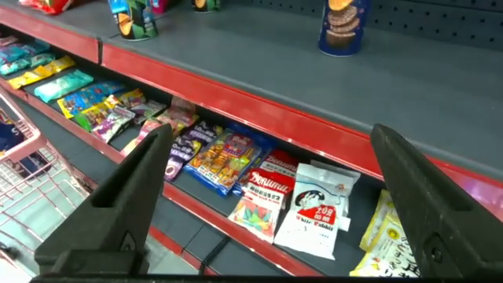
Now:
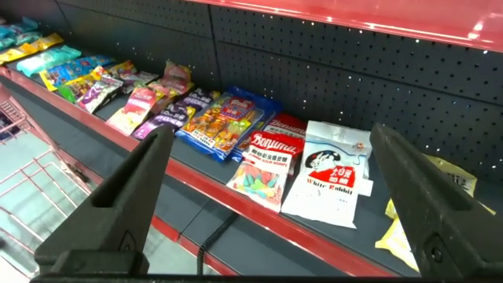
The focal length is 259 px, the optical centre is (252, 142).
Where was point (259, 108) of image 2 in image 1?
[257, 145]
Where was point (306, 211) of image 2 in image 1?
[295, 243]
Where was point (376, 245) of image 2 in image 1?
[350, 274]
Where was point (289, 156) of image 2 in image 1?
[281, 195]
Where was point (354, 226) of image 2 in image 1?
[333, 258]
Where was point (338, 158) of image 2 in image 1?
[322, 197]
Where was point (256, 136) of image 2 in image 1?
[254, 174]
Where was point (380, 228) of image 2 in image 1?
[353, 260]
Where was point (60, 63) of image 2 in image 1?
[74, 88]
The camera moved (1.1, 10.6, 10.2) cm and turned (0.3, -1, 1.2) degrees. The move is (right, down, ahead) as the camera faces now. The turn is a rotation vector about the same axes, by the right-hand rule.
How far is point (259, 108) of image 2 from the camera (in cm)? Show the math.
Match in image 1: (257, 145)
Lens distortion: small
Without the rotation = (257, 145) rotated by (-0.3, 1, -1.2) degrees = (262, 146)
Disparity in y = 146 - 108 = 38 px
Pixels from centre = 146 - 142 = 4 px
Depth = (focal length * move down - pixels from centre * move ahead) / disparity = (259 * 10.6 - 4 * 10.2) / 38 = (2745.4 - 40.8) / 38 = 2704.6 / 38 = 71.2 cm
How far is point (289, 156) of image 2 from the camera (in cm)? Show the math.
Match in image 1: (281, 195)
Lens distortion: small
Without the rotation = (281, 195) rotated by (-0.3, 1, -1.2) degrees = (287, 196)
Disparity in y = 196 - 156 = 40 px
Pixels from centre = 196 - 142 = 54 px
Depth = (focal length * move down - pixels from centre * move ahead) / disparity = (259 * 10.6 - 54 * 10.2) / 40 = (2745.4 - 550.8) / 40 = 2194.6 / 40 = 54.9 cm
